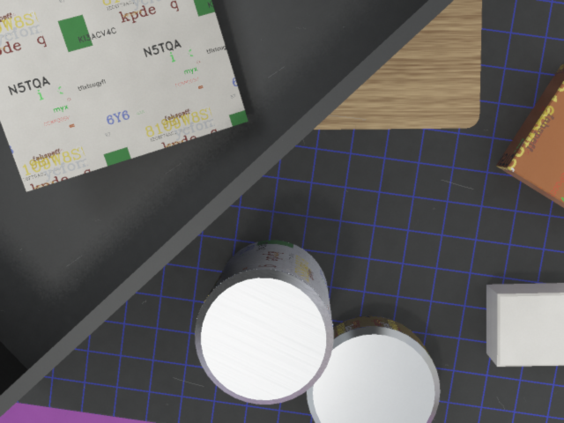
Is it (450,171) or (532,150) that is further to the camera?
(450,171)

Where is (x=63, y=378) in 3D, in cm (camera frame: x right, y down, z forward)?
(-15.1, 11.5, 50.9)

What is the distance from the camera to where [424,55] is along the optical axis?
1.564ft

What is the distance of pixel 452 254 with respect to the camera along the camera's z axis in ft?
1.611

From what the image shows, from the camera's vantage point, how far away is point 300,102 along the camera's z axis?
0.479m

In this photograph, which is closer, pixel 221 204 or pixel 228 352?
pixel 221 204

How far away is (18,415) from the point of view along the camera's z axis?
4.133 feet

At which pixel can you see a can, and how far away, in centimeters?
[375, 375], 46.6 centimeters

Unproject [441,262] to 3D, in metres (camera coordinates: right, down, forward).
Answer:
(0.107, 0.034, 0.492)

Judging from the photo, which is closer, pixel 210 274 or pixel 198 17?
pixel 198 17

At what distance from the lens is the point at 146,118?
44.5 cm

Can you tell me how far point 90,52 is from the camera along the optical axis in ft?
1.416

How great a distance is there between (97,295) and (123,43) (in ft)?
0.560

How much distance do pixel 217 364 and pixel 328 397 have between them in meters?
0.107

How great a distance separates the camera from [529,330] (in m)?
0.464

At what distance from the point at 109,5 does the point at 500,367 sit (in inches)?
13.50

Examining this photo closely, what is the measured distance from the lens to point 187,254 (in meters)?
0.497

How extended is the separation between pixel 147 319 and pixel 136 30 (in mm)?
192
